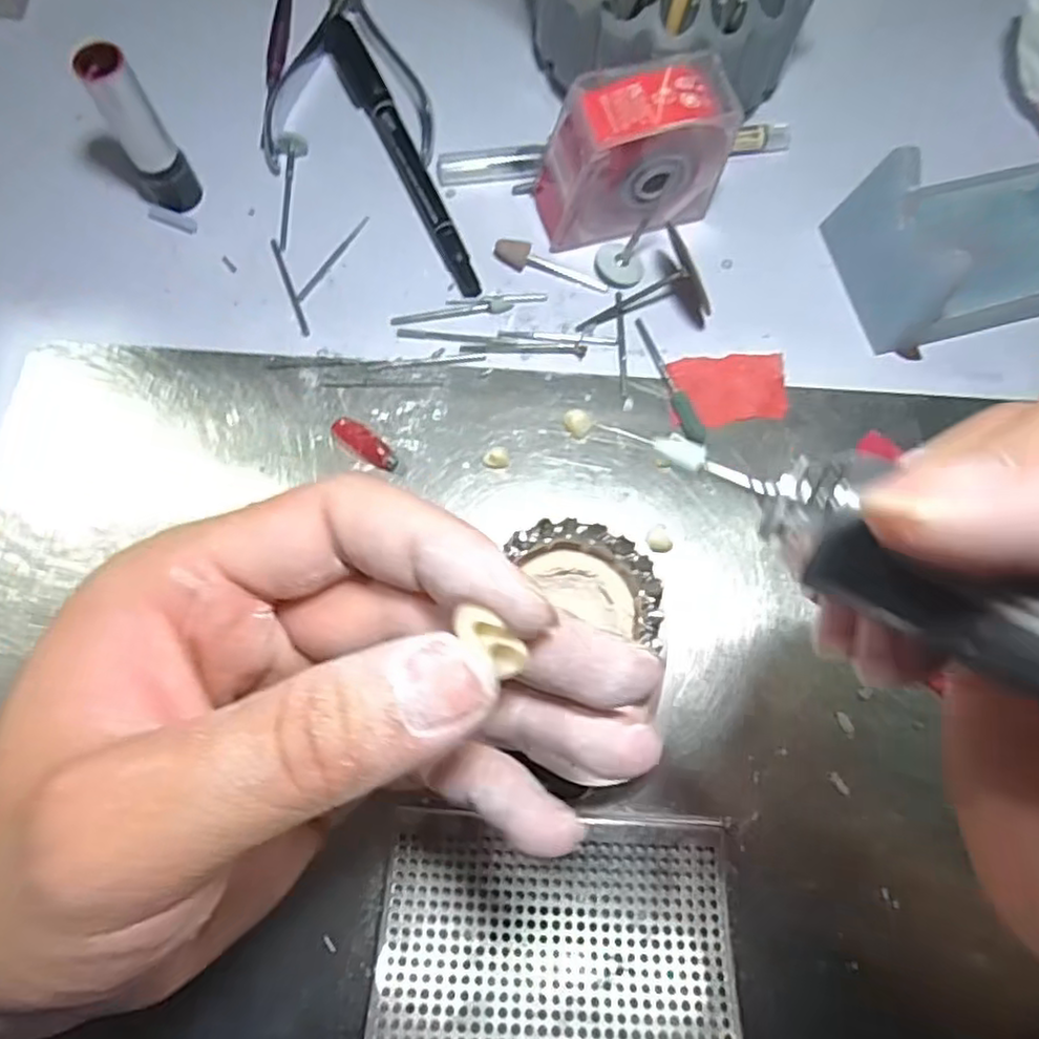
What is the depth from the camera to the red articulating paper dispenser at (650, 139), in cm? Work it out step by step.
Opposite edges: (539, 171), (740, 125)
Real size across the view: about 7.4 cm
Apparent size = sqrt((740 - 539)^2 + (171 - 125)^2) = 206 px
Focal length: about 710 px
Depth = focal length * real size / apparent size = 710 * 7.4 / 206 = 25.5 cm
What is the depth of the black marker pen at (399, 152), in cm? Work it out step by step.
Opposite edges: (331, 19), (471, 298)
Real size across the view: about 12.4 cm
Apparent size = sqrt((471 - 331)^2 + (298 - 19)^2) = 312 px
Depth = focal length * real size / apparent size = 710 * 12.4 / 312 = 28.2 cm
